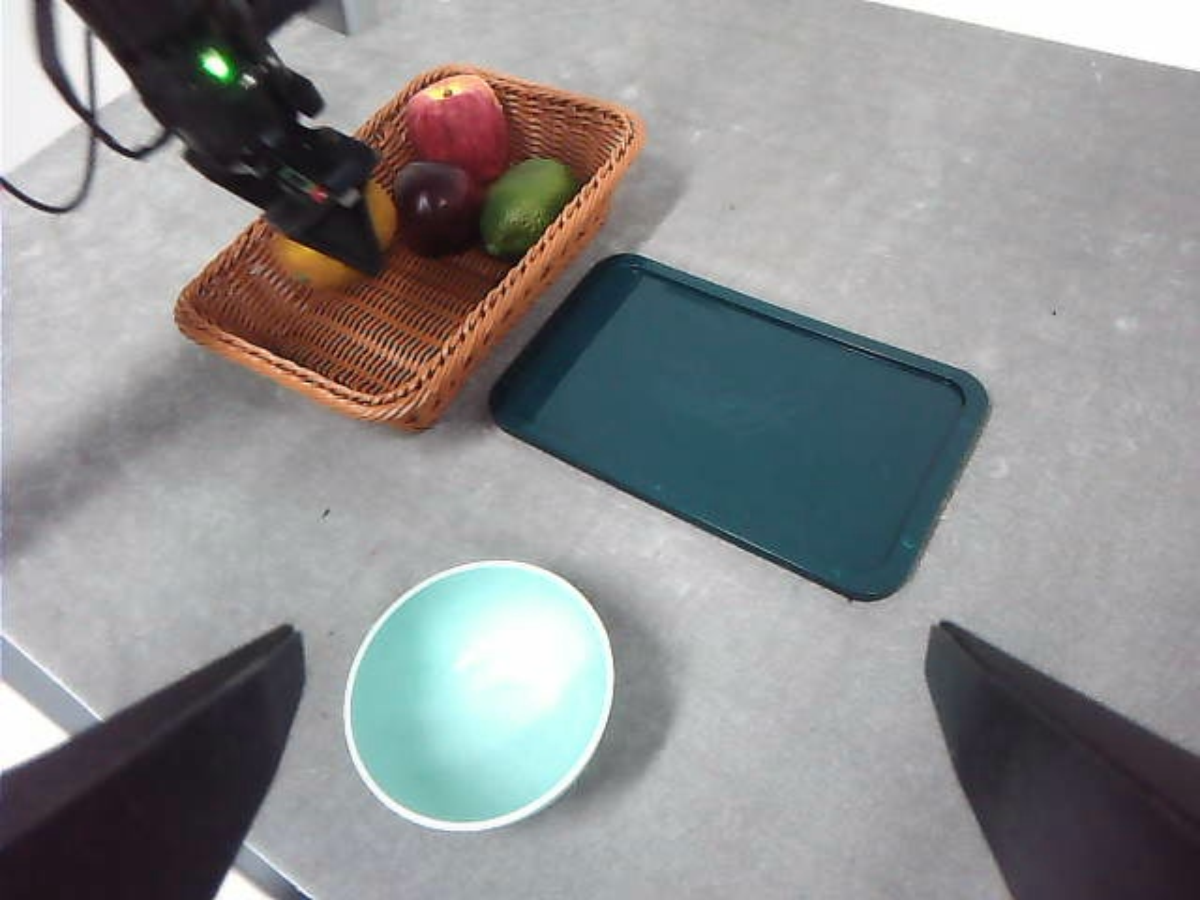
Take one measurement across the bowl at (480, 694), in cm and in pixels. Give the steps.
Actual size ≈ 11.7 cm
Edge pixels: (479, 563), (479, 829)
Apparent size = 829 - 563 = 266 px
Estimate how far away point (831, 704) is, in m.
0.409
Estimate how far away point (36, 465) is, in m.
0.540
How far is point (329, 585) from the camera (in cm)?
47.3
